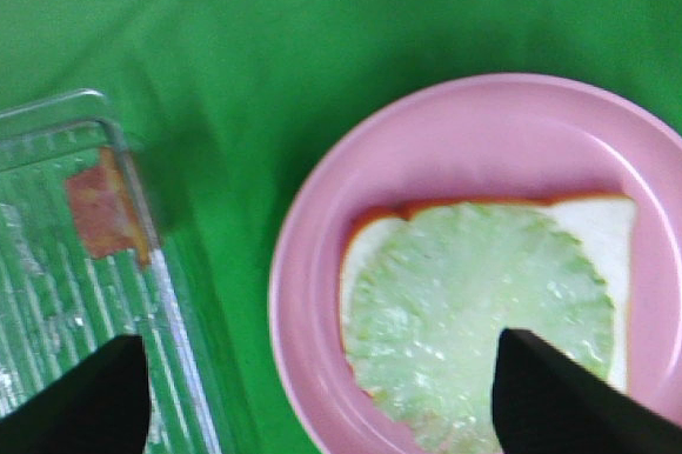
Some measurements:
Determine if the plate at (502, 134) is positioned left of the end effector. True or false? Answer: false
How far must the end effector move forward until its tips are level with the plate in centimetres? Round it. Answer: 16
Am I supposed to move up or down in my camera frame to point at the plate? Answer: up
